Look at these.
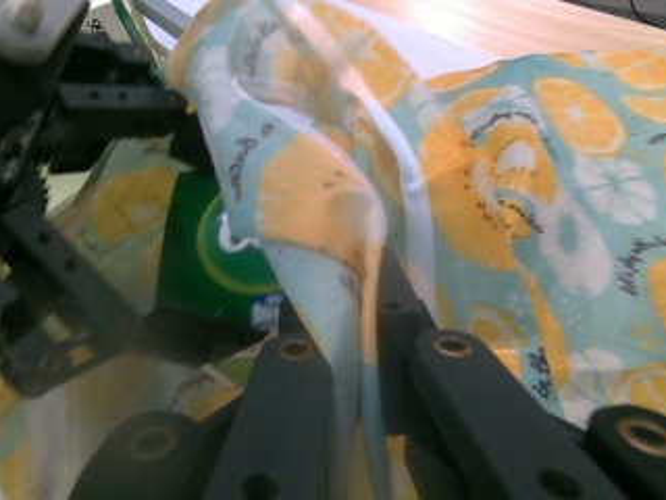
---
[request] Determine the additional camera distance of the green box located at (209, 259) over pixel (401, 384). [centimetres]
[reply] ~8.5 cm.
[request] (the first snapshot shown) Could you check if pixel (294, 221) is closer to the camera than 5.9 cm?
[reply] No.
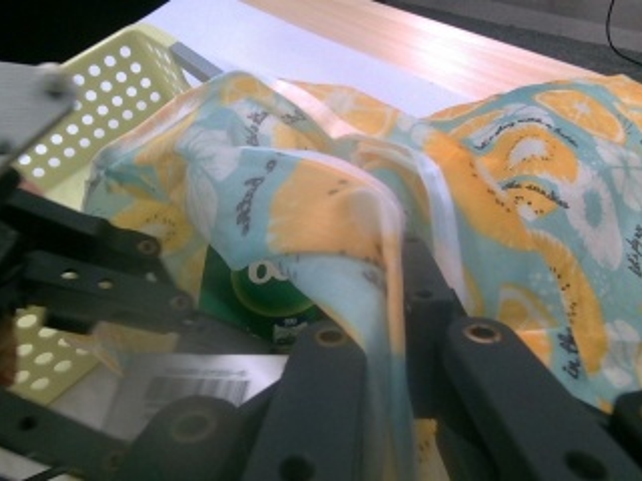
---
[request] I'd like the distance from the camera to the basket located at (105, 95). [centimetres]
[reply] ~38.0 cm.
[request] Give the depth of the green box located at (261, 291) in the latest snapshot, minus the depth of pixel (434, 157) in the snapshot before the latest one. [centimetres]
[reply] 5.2 cm.
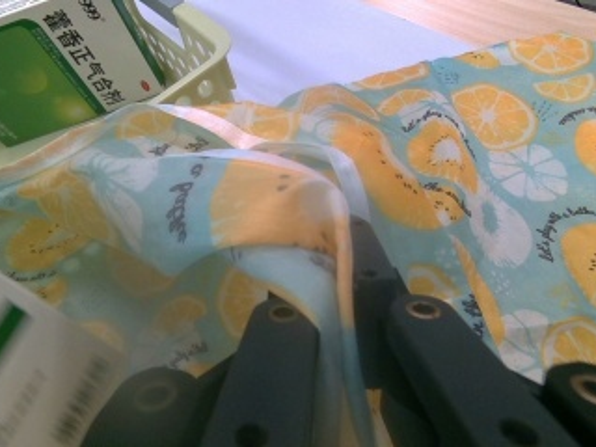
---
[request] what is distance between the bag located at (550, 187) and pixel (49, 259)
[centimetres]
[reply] ~24.9 cm.
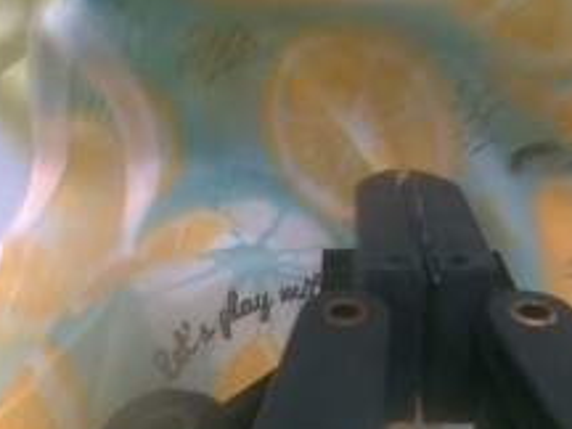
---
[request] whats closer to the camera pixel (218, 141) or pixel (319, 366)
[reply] Pixel (319, 366).
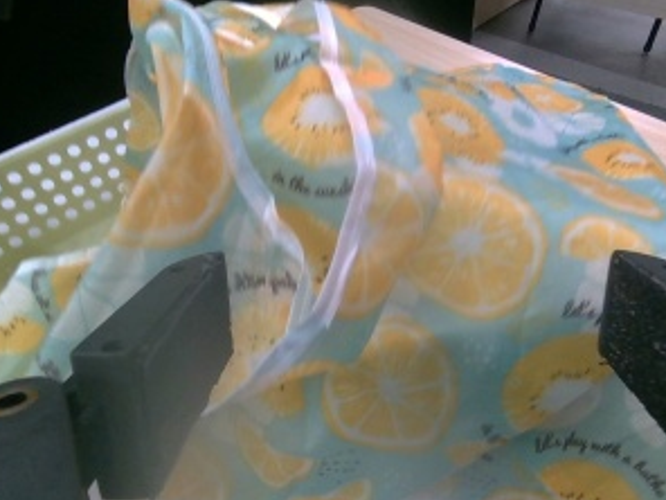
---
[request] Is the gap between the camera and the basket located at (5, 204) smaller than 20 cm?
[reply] No.
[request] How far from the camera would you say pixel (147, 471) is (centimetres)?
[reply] ~7.4 cm.
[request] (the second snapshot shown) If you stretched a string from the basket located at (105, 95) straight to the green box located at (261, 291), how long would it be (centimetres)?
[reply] ~28.6 cm.
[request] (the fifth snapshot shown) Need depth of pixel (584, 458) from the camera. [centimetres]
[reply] ~18.8 cm.
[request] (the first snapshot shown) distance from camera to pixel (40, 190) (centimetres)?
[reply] ~12.6 cm.
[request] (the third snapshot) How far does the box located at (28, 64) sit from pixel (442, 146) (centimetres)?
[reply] ~28.0 cm.
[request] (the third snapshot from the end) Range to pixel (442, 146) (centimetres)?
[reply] ~22.0 cm.
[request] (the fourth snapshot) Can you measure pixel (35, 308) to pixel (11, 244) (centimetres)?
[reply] ~2.5 cm.
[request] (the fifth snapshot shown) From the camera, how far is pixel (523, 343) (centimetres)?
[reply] ~15.6 cm.
